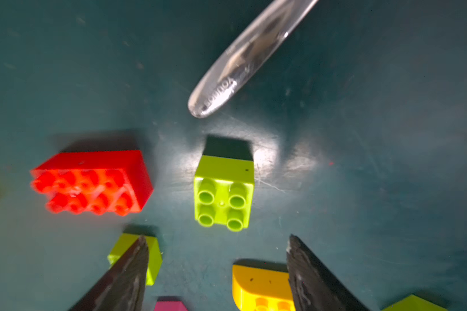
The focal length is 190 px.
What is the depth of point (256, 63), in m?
0.087
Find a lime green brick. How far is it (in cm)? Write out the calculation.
Position in the image: (224, 177)
Edge pixels: (219, 223), (227, 158)
Span in the image = √((227 − 219)² + (223 − 158)²) = 65 px
True span ≈ 3.5 cm
Depth = focal length × true span / span in the image = 190 × 3.5 / 65 = 10.2 cm
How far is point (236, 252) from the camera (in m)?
0.150
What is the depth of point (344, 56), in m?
0.082
